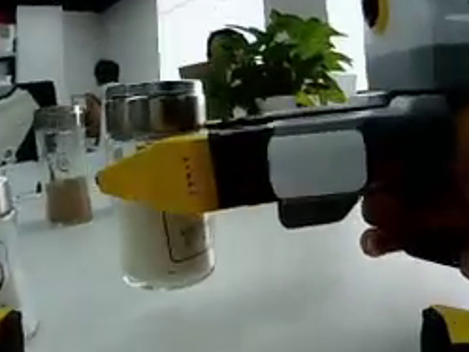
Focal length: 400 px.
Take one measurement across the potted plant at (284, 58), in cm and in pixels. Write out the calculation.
Actual span ~ 35.7 cm
Opposite edges: (209, 70), (338, 51)
Span in the image = sqrt((338 - 209)**2 + (70 - 51)**2) = 130 px
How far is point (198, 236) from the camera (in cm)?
16.1
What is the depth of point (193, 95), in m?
0.163
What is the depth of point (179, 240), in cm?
15.6
